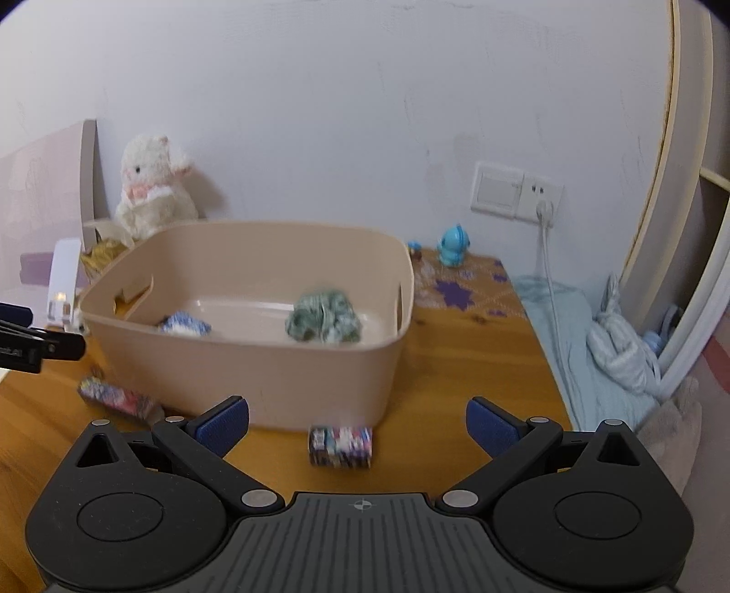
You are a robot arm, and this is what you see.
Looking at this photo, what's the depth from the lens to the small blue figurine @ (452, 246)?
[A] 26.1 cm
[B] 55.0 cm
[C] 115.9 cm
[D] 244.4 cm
[B]
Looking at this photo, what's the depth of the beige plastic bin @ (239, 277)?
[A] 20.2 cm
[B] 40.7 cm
[B]
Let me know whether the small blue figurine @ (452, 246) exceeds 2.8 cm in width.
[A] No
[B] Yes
[B]
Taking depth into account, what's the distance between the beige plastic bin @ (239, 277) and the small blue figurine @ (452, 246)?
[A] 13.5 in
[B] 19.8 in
[A]
